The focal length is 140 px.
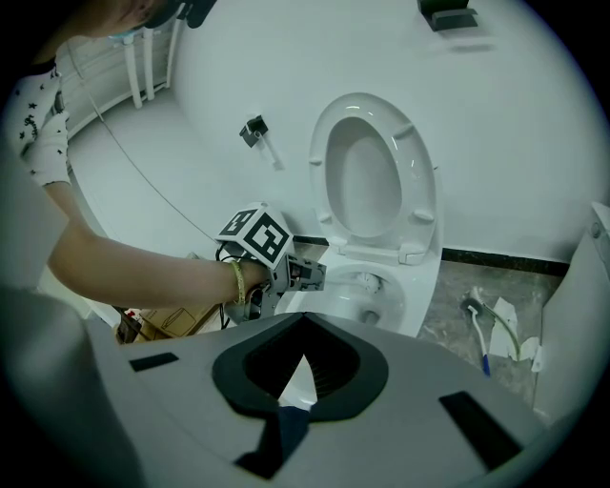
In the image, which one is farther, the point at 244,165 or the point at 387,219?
the point at 244,165

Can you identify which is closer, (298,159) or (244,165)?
(298,159)

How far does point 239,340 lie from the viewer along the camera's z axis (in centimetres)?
6.6

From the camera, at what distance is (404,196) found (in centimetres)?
27.1

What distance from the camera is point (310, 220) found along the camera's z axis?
1.170m

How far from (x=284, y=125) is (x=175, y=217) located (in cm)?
155.7

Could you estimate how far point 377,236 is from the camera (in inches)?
14.28

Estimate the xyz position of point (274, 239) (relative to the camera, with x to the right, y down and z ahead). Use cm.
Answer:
(-3.9, -0.6, 19.3)

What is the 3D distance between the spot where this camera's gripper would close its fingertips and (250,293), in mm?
114

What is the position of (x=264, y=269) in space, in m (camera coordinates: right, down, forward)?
(-0.056, 0.036, 0.201)

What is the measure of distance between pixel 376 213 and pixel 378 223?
0.032 metres

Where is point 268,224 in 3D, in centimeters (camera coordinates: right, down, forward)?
(-4.8, -2.6, 19.1)

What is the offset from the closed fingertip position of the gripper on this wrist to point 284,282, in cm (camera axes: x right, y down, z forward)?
(-2.1, 0.3, 9.9)

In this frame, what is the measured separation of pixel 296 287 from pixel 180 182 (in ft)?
6.473

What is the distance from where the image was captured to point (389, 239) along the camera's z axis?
354 millimetres

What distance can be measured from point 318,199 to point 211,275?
38.6cm

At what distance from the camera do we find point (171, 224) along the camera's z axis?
1.302m

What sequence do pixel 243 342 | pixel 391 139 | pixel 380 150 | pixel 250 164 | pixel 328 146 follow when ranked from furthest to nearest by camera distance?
pixel 250 164 → pixel 328 146 → pixel 380 150 → pixel 391 139 → pixel 243 342

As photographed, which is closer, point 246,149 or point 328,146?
point 328,146

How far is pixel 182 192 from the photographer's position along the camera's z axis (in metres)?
1.353

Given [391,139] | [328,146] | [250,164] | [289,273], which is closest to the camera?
[289,273]

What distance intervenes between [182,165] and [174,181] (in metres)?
0.223

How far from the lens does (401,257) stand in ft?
1.117

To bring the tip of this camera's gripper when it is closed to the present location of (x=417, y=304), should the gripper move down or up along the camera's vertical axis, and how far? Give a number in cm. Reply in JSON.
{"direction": "down", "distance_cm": 8.4}

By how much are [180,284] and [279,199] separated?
3.864 ft

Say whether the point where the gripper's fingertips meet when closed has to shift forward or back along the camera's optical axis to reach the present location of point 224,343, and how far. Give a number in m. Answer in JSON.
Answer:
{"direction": "back", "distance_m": 0.044}

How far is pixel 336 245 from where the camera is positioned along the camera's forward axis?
49.3cm
